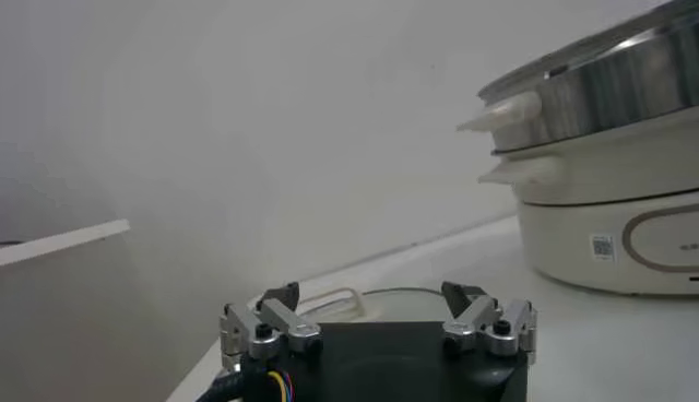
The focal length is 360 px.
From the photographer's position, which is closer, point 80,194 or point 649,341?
point 649,341

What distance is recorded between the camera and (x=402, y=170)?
710 mm

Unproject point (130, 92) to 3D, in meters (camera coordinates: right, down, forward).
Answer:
(-0.438, -0.220, 0.700)

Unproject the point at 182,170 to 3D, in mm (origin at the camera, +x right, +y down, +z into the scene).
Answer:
(-342, -67, 718)

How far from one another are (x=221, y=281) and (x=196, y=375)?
12.29 inches

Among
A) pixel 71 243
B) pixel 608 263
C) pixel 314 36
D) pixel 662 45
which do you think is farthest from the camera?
pixel 314 36

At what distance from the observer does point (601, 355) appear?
25.7cm

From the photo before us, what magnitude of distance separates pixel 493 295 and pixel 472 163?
0.359m

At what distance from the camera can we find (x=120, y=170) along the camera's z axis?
72.0 cm

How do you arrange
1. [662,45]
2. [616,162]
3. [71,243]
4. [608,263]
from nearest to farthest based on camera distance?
[662,45] → [616,162] → [608,263] → [71,243]

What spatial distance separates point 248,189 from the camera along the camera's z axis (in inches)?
28.36

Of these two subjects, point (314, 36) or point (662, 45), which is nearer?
point (662, 45)

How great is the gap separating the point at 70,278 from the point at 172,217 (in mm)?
260

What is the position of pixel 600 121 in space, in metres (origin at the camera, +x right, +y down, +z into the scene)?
(0.191, -0.064, 0.274)

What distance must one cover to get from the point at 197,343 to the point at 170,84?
1.758 feet

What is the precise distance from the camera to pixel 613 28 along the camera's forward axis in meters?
0.258

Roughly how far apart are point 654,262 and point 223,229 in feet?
2.219

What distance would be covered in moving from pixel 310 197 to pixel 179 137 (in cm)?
28.6

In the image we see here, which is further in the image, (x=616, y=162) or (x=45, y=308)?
(x=45, y=308)

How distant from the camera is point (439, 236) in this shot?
2.365ft

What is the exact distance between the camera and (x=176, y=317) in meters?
0.757

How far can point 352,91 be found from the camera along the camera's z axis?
69.3 centimetres

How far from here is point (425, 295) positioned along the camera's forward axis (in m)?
0.461
